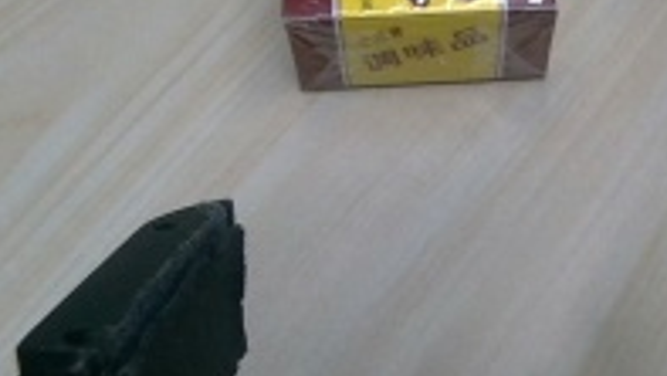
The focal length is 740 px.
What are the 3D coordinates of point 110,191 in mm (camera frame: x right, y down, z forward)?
(-49, 1, 172)

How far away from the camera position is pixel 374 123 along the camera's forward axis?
17.2 cm

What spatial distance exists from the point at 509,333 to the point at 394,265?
0.091 feet

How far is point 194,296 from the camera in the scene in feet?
0.273

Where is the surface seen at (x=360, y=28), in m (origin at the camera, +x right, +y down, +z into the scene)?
(0.006, -0.035, 0.161)

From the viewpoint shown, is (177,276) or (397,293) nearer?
(177,276)

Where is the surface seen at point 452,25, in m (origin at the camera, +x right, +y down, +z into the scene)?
(0.026, -0.036, 0.159)

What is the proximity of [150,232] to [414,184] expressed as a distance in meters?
0.083

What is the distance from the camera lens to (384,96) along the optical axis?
0.176 m

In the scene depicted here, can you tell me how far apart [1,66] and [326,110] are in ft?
0.273

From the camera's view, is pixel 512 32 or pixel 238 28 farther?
pixel 238 28

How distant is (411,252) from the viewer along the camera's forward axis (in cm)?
15.4

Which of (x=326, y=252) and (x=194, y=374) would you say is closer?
(x=194, y=374)

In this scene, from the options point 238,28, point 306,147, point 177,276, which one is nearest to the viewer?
point 177,276

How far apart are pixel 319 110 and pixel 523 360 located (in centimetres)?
7.6

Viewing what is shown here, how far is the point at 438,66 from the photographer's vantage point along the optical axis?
0.169 m

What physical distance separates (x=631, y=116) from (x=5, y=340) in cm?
14.3

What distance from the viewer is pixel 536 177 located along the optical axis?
15.9 centimetres

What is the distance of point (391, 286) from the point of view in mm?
151

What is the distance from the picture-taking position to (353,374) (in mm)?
143

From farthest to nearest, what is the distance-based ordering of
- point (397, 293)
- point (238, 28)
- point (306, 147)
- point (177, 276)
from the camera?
point (238, 28)
point (306, 147)
point (397, 293)
point (177, 276)

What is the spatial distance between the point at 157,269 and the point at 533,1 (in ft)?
0.356

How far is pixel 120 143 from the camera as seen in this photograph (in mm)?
178
